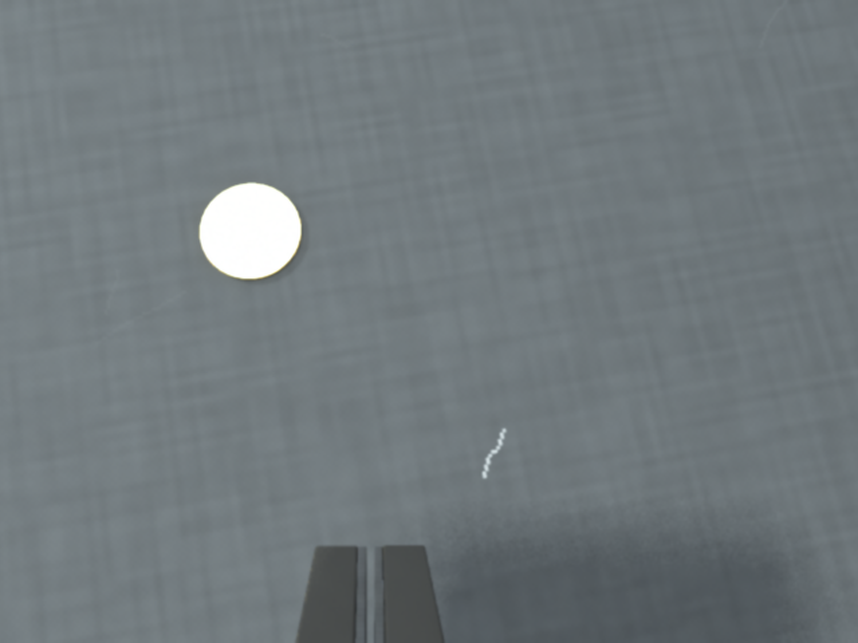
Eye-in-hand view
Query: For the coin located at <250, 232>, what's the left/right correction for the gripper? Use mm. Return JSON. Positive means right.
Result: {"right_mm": -30}
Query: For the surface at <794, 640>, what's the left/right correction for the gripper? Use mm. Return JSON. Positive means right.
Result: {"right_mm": 97}
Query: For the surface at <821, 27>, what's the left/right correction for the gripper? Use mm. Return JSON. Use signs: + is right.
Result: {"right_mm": 123}
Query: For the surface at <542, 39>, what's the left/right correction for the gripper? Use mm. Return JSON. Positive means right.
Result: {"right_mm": 47}
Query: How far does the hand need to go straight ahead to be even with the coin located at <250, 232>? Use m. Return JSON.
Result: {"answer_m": 0.12}
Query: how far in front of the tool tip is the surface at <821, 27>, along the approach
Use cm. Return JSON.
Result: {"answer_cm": 15}
